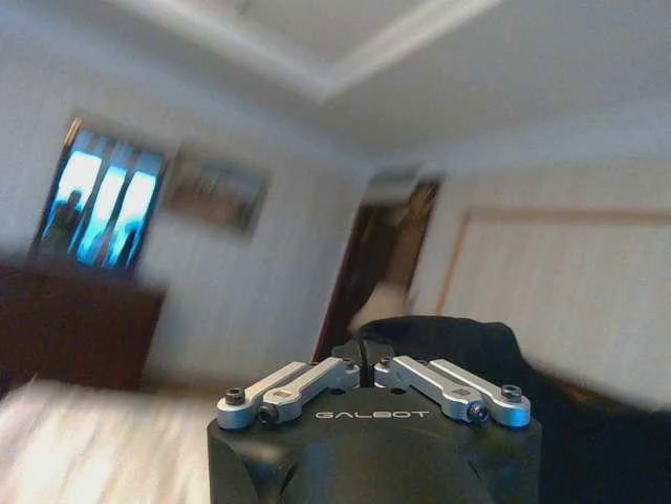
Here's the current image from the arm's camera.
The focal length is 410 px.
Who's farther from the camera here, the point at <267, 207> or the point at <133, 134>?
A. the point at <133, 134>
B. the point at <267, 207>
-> B. the point at <267, 207>
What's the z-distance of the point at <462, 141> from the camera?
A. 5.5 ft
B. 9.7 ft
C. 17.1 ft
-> B. 9.7 ft
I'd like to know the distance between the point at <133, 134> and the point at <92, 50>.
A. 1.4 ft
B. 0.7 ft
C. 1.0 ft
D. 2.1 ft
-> D. 2.1 ft
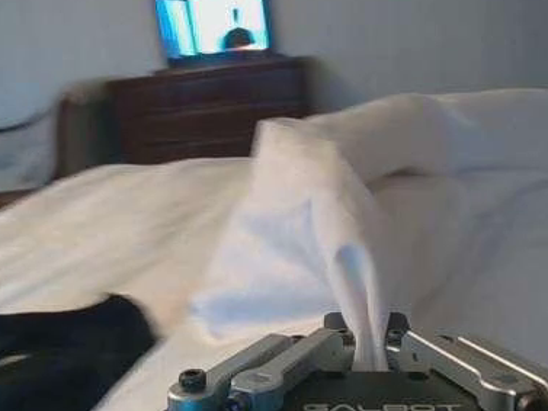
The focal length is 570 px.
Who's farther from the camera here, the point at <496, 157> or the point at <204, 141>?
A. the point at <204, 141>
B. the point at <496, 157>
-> A. the point at <204, 141>
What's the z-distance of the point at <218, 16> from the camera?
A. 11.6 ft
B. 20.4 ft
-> A. 11.6 ft
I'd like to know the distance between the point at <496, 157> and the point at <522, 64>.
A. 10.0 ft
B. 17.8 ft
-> A. 10.0 ft
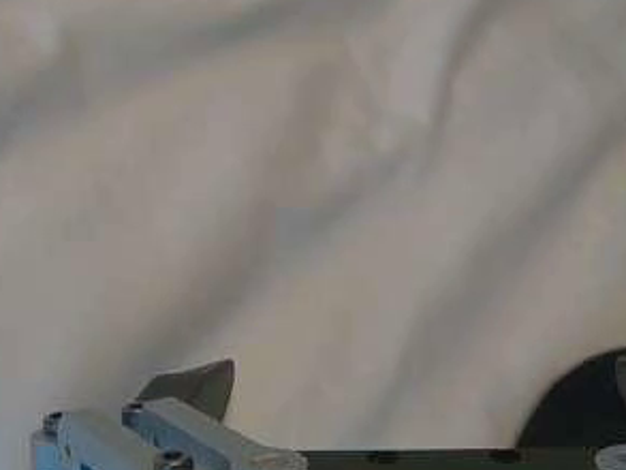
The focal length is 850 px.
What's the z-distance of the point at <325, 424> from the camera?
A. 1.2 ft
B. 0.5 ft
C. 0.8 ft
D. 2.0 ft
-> C. 0.8 ft
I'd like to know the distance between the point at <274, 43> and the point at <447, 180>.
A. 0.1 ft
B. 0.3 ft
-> B. 0.3 ft
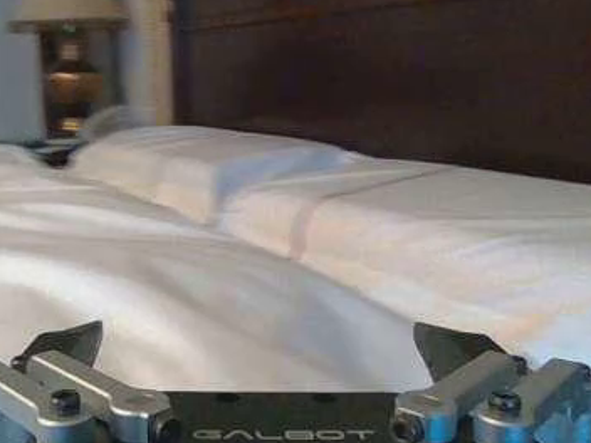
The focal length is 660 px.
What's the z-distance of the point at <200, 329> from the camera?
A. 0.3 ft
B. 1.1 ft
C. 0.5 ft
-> B. 1.1 ft
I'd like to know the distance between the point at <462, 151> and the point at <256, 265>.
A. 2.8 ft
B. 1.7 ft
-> A. 2.8 ft
